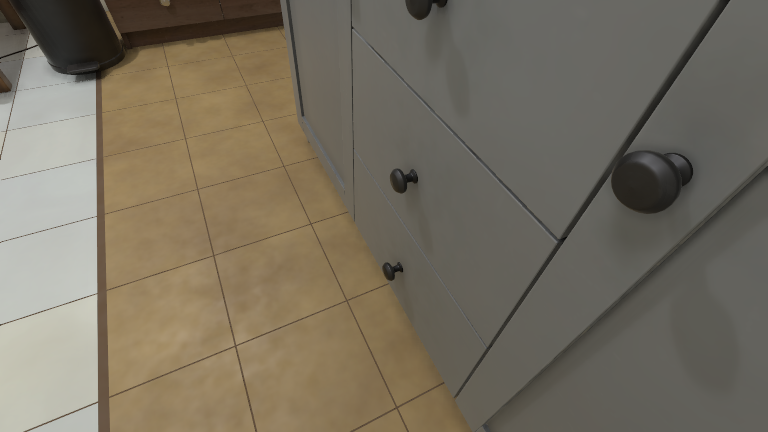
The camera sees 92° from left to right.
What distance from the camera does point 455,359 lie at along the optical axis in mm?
574

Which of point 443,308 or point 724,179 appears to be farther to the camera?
point 443,308

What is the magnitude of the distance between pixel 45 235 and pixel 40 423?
17.96 inches

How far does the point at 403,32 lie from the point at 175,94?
1.185 meters

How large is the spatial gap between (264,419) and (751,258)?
70.6 centimetres

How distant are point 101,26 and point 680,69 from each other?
1.723m

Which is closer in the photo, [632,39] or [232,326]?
[632,39]

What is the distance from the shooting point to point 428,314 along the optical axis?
62.0cm

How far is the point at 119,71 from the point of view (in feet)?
4.549

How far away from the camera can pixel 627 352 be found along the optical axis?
28.2cm

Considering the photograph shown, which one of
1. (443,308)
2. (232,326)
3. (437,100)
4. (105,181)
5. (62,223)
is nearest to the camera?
(437,100)

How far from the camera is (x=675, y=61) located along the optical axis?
0.189m

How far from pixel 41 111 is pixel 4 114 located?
0.102 metres

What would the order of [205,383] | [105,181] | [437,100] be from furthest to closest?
[105,181] → [205,383] → [437,100]

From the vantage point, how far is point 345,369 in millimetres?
728

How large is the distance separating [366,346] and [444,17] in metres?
0.617

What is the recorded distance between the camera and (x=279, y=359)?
0.734 m

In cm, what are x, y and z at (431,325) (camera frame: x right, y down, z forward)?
(7.9, 18.2, 62.3)

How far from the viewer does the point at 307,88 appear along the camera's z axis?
0.921 m

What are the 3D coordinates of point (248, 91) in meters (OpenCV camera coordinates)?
(-0.485, -0.446, 1.343)

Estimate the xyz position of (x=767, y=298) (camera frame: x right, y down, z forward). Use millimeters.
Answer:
(196, 42, 191)

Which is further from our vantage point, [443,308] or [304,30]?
[304,30]

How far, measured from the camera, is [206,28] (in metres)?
1.577
